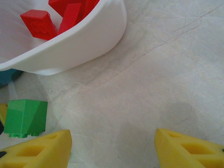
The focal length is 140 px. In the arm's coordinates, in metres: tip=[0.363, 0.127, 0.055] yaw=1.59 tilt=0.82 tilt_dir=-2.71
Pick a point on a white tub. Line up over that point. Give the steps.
White tub: at (88, 39)
Where the gripper would land: (130, 132)
Offset right in the image ≈ -0.019 m
Offset up in the image ≈ 0.076 m
Image right, in the arm's axes = (cos(yaw), sin(yaw)) = (cos(1.59), sin(1.59)) = (-0.019, 1.000)
Image up, in the arm's axes = (-sin(yaw), cos(yaw)) = (-1.000, -0.019)
Move = offset right · image right + offset up · image up = -0.019 · (-0.019, 1.000) + 0.076 · (-1.000, -0.019) = (-0.076, -0.020) m
New position = tip + move = (0.363, 0.127) + (-0.076, -0.020) = (0.287, 0.107) m
Distance to move = √((-0.076)² + (-0.020)²) = 0.079 m
Already lined up (within 0.02 m)? 0.079 ≥ 0.02, so no
